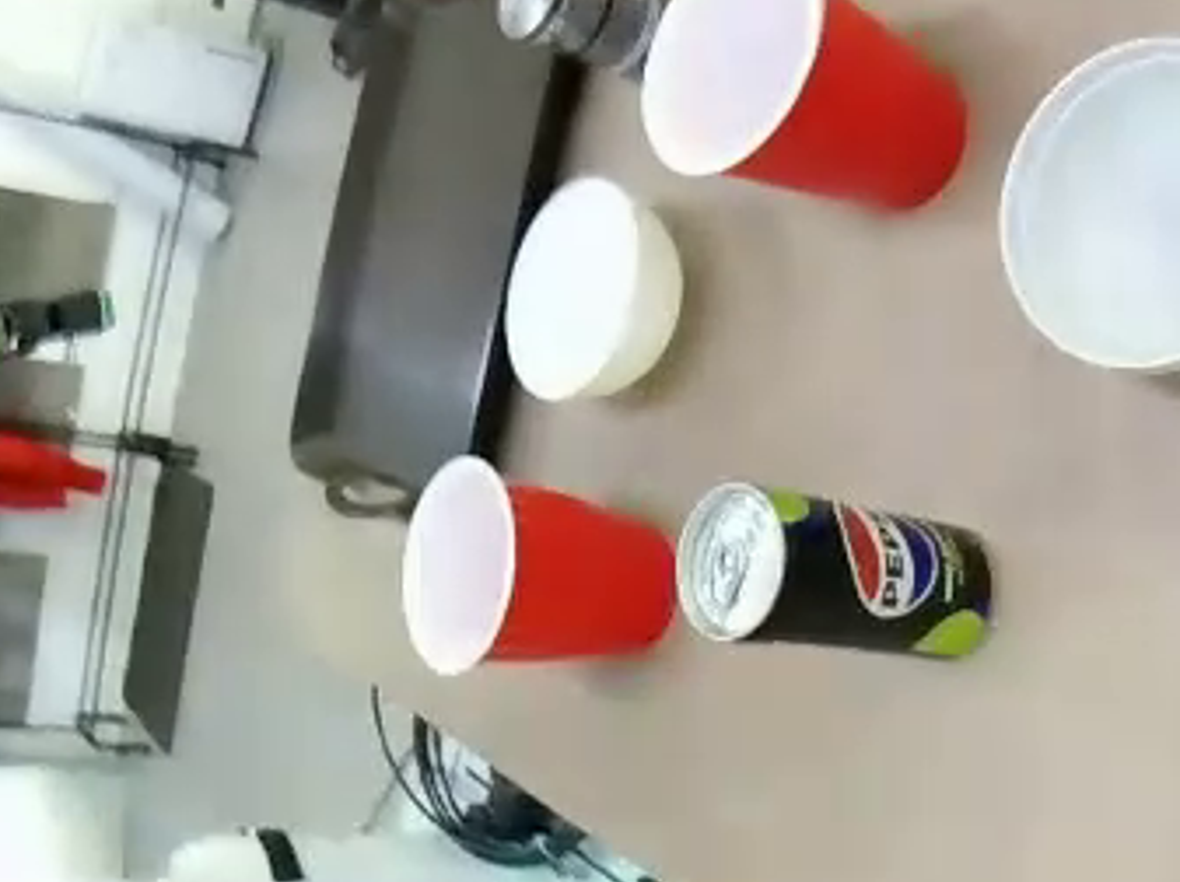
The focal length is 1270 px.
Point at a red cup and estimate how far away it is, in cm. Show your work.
Pixel: (519, 572)
Edge pixels: (539, 488), (539, 659)
Span in pixels = 659 - 488 = 171 px
True span ~ 7.8 cm
Distance = focal length * true span / span in pixels = 1270 * 7.8 / 171 = 57.9 cm
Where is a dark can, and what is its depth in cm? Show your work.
Pixel: (779, 565)
Edge pixels: (829, 641), (840, 505)
Span in pixels = sqrt((840 - 829)**2 + (641 - 505)**2) = 136 px
True span ~ 4.5 cm
Distance = focal length * true span / span in pixels = 1270 * 4.5 / 136 = 42.0 cm
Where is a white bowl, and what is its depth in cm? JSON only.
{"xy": [1160, 194], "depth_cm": 39.4}
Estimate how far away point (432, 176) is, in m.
0.857
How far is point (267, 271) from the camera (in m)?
3.531
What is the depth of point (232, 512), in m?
3.610
